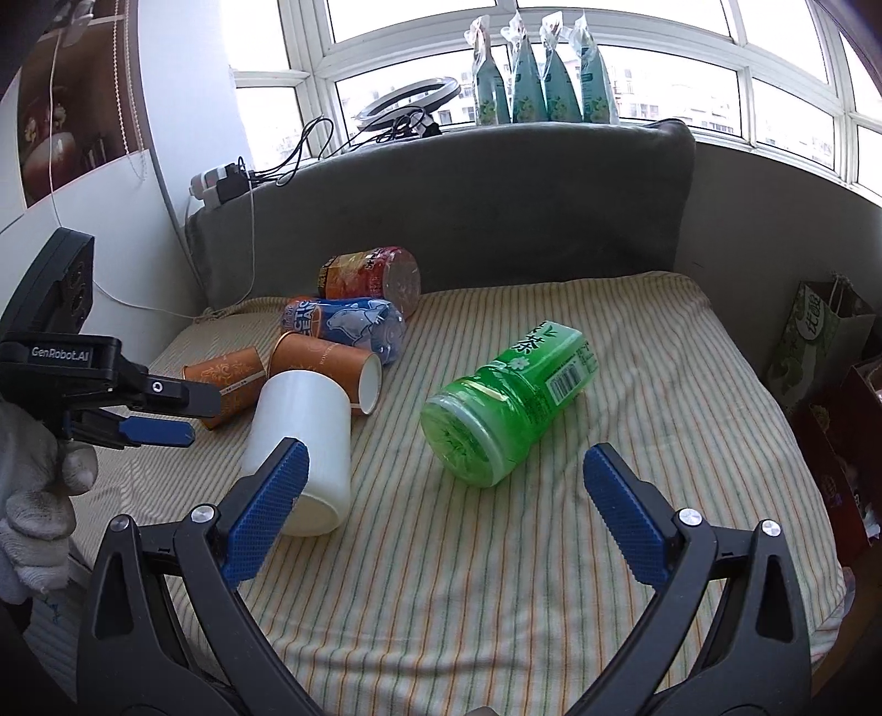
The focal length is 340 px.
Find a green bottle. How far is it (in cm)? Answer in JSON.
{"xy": [507, 402], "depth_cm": 17.8}
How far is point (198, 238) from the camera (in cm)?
48.4
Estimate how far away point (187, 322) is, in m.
0.54
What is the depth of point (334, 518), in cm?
17.0
